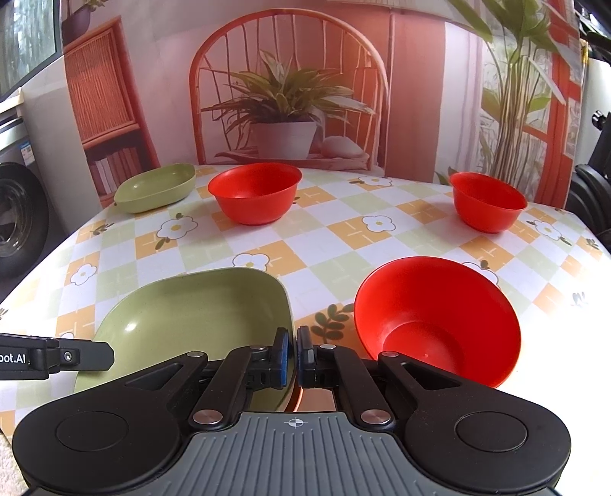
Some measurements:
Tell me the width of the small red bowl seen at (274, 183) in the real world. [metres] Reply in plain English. A grasp on the small red bowl seen at (274, 183) requires a jaw opening of about 0.091 metres.
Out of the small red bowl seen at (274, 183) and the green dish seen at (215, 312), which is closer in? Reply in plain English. When the small red bowl seen at (274, 183) and the green dish seen at (215, 312) are compared by distance to the camera, the closer is the green dish.
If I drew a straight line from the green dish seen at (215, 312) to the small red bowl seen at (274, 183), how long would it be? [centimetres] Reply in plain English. The 3D distance between the green dish seen at (215, 312) and the small red bowl seen at (274, 183) comes to 23.3 centimetres.
